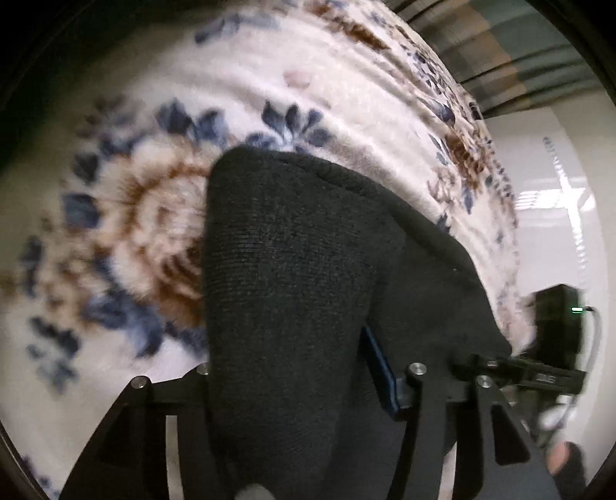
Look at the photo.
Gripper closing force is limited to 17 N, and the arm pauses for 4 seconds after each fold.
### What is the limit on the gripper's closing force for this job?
The gripper's closing force is limited to 17 N.

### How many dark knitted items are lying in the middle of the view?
Just one

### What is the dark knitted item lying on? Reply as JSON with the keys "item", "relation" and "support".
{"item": "dark knitted item", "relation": "on", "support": "floral fabric"}

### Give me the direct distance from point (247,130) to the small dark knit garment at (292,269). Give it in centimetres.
approximately 8.8 centimeters

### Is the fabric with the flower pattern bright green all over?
No, it is a pale cream colour with brown and blue flowers.

